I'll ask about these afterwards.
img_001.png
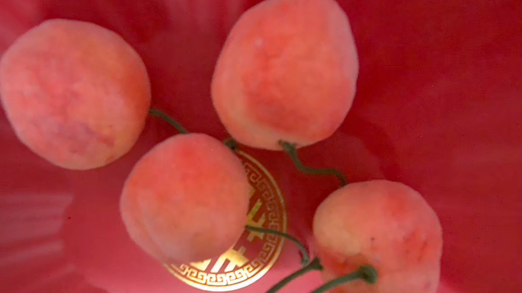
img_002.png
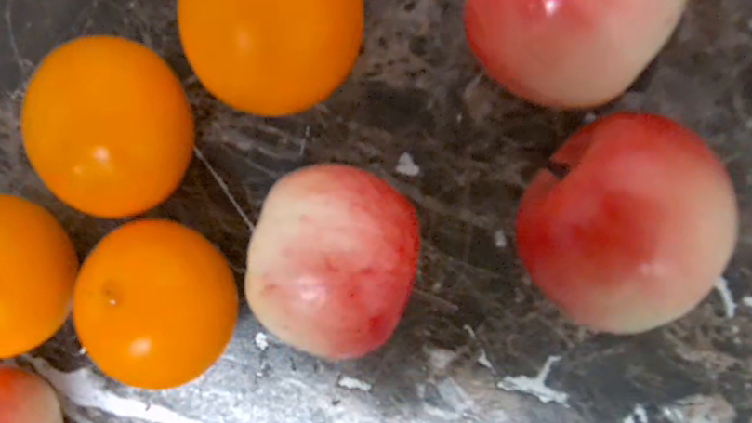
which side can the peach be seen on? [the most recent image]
Right.
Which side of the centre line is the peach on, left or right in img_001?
Left.
